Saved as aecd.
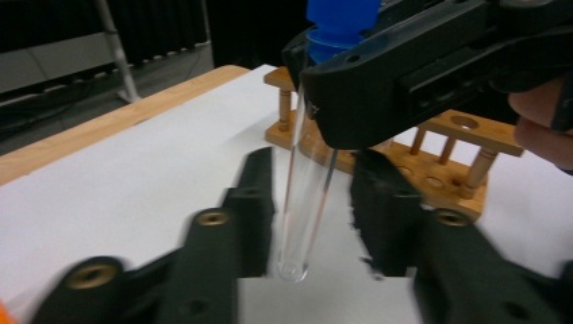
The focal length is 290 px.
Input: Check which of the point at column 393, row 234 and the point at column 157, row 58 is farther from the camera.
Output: the point at column 157, row 58
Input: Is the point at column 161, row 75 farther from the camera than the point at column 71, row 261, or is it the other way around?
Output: the point at column 161, row 75
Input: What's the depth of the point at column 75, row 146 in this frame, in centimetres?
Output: 38.1 cm
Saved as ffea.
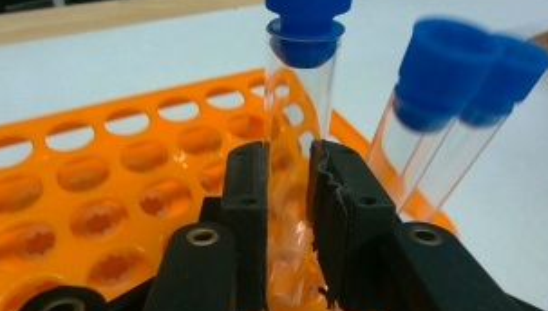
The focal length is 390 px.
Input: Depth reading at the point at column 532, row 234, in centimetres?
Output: 20.9 cm
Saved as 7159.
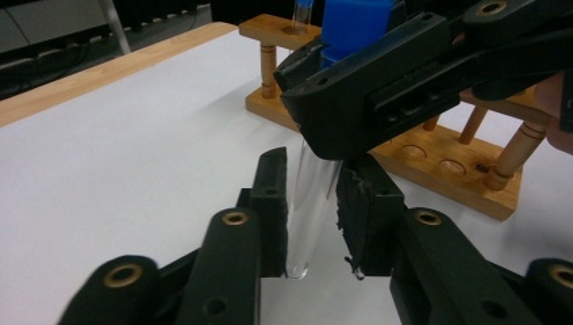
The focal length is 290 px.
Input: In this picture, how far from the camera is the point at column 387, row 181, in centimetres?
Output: 7.9 cm
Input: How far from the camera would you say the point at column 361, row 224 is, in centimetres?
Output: 7.9 cm
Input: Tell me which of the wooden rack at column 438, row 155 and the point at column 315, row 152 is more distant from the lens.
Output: the wooden rack at column 438, row 155
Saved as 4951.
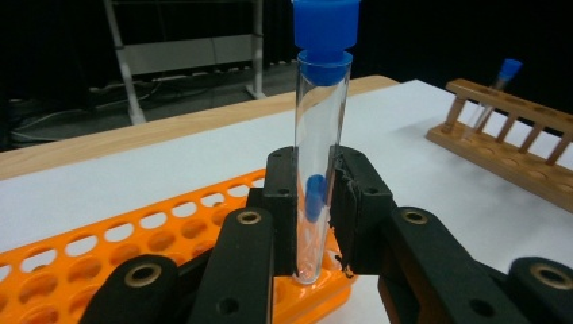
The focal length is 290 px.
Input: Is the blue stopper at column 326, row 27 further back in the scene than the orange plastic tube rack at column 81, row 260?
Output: no
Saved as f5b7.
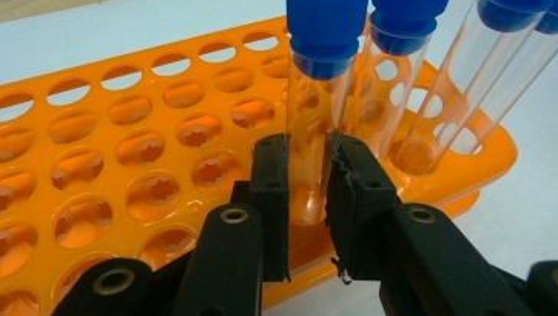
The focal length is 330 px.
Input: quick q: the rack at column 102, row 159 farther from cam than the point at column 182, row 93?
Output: no
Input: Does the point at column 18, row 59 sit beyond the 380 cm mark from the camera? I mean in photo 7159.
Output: no
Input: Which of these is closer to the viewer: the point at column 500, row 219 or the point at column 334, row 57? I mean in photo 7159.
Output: the point at column 334, row 57
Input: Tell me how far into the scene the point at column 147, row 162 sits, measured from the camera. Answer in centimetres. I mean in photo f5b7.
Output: 12.8 cm
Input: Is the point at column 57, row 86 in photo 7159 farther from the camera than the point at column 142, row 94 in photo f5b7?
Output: yes
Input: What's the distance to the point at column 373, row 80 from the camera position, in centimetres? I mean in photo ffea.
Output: 30.0 cm
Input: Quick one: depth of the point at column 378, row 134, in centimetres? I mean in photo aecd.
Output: 7.2 cm
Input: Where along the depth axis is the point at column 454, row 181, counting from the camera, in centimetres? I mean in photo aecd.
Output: 29.5 cm
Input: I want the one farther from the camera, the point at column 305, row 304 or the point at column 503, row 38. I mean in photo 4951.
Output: the point at column 503, row 38
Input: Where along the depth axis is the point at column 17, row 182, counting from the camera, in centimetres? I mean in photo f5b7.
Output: 11.8 cm
